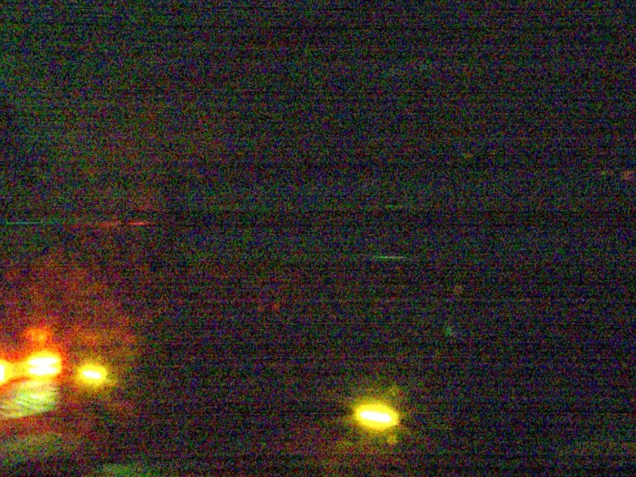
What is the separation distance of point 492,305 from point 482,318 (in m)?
0.07

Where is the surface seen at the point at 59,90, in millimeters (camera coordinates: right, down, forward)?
(-1564, -878, 5052)

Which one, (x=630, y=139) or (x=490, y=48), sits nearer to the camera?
(x=630, y=139)

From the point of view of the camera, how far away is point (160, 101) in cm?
373

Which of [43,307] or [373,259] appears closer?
[373,259]

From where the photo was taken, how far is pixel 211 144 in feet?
12.0

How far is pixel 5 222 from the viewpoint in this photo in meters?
6.71

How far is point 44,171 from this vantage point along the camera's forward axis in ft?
21.6

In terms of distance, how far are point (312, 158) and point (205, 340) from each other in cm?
126

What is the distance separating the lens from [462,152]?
276 centimetres

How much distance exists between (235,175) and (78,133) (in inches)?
67.3

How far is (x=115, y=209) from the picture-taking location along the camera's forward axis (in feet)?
15.8

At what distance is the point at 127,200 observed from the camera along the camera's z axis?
474 centimetres

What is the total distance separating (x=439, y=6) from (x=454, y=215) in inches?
27.6

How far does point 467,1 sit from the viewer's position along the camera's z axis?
2564 millimetres

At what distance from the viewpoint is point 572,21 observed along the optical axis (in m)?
2.37

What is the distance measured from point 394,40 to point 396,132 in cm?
35

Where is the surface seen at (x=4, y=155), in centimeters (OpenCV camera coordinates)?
(-287, -75, 771)

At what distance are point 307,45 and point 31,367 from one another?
225cm

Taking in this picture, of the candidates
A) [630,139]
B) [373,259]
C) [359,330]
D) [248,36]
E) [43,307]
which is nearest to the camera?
[630,139]

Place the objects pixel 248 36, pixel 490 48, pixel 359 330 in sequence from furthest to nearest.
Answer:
pixel 359 330 > pixel 248 36 > pixel 490 48

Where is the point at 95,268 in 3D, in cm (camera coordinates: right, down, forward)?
(-139, 18, 523)

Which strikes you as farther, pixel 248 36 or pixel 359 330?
pixel 359 330
